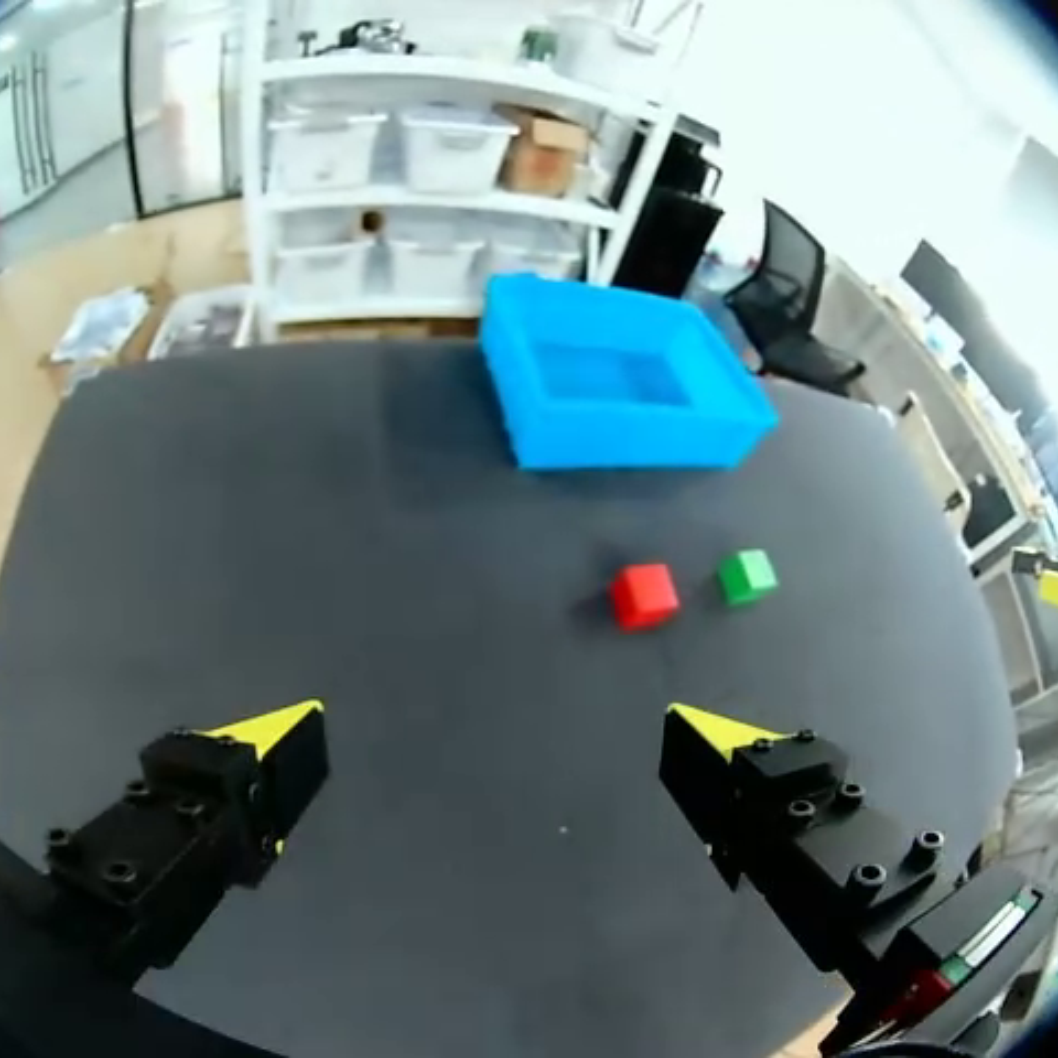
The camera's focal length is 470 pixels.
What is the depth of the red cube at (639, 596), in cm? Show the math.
True span ≈ 4.0 cm
Opposite edges: (612, 603), (672, 588)
Span in pixels = √((672 - 612)² + (603 - 588)²) = 62 px
Distance = focal length · true span / span in pixels = 470 · 4.0 / 62 = 30.3 cm
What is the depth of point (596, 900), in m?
0.200
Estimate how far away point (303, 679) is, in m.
0.230
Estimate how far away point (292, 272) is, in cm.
115.6
